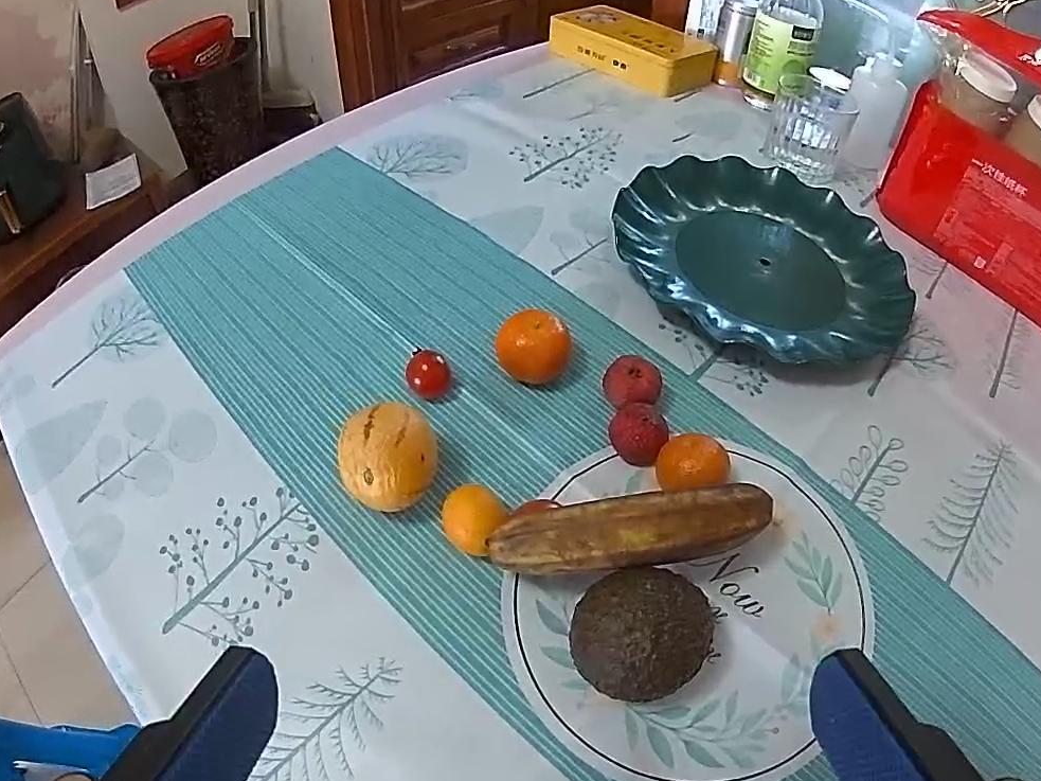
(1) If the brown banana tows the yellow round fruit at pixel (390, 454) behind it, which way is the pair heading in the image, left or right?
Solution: right
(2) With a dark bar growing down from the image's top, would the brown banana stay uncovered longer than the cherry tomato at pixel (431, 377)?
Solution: yes
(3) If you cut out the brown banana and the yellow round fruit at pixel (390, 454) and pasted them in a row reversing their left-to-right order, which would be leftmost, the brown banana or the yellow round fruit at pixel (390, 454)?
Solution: the brown banana
